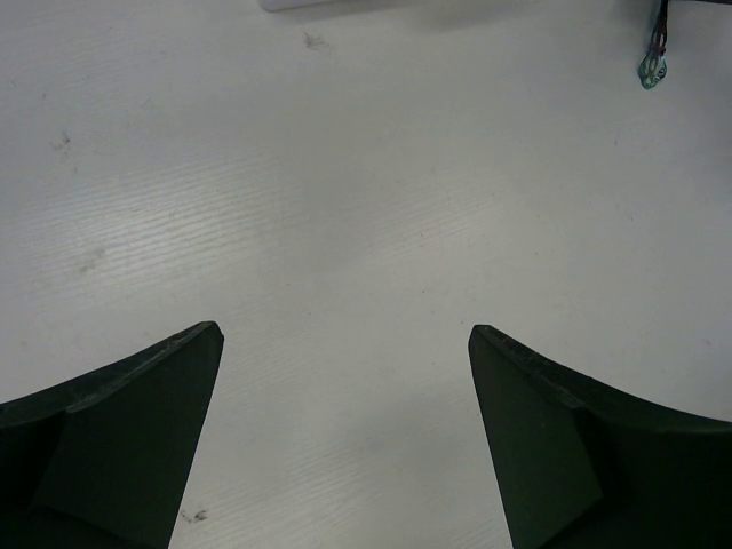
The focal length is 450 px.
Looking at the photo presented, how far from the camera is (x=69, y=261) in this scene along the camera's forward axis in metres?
0.300

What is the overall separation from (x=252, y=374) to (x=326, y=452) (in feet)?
0.255

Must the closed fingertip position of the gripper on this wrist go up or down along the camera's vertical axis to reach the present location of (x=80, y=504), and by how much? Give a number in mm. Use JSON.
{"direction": "down", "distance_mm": 22}

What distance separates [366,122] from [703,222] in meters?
0.317

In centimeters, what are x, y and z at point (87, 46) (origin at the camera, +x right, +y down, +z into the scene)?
(-19.4, -16.7, 31.3)

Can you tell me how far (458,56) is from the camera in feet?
1.201

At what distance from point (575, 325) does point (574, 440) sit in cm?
32.2

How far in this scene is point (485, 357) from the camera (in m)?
0.133

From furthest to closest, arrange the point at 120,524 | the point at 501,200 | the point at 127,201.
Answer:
the point at 501,200, the point at 127,201, the point at 120,524

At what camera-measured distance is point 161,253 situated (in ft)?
1.022

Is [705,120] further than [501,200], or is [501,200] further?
[705,120]

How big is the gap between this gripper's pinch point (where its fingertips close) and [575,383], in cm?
7.6

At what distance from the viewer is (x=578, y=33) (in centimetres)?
38.9

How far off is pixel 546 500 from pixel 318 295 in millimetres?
252

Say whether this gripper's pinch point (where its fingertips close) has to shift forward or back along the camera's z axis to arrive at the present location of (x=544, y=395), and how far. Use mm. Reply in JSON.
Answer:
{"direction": "back", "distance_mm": 60}

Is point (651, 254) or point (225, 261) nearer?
point (225, 261)

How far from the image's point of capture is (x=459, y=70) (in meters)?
0.365

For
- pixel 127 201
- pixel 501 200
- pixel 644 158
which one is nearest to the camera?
pixel 127 201

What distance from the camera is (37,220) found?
0.298m

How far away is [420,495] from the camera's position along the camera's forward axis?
1.092ft

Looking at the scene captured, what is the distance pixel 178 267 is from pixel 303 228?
0.302 feet

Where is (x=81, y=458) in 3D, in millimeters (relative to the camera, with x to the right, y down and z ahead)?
(-49, 31, 77)

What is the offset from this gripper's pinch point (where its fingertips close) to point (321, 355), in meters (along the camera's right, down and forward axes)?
(-0.023, 0.037, 0.178)

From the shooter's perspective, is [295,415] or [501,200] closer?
[295,415]

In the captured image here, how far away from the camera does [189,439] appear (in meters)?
0.124

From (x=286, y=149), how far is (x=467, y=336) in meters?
0.199

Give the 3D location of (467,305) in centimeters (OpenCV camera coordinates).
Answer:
(8.3, 1.9, 35.1)
